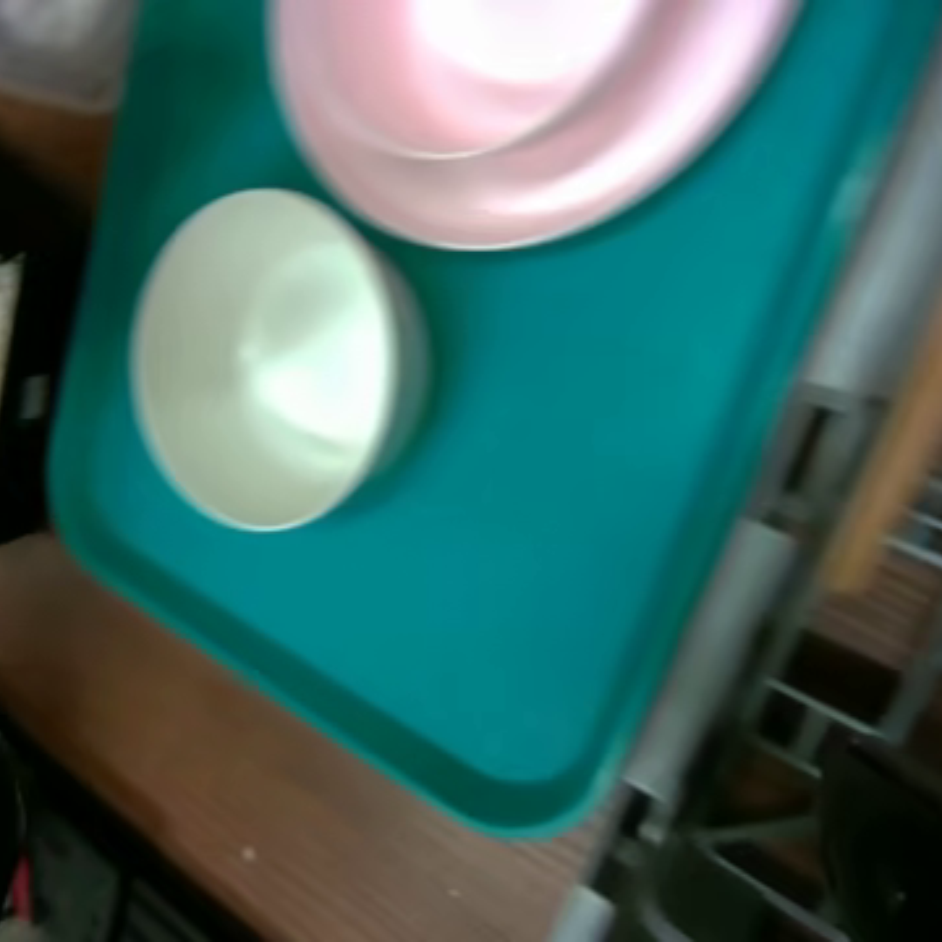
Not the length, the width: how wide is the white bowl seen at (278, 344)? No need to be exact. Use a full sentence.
Edge to edge, the white bowl seen at (278, 344) spans 115 millimetres.
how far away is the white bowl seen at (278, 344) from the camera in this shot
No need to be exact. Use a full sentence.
Along the camera's viewing axis, the white bowl seen at (278, 344) is 345 millimetres out.
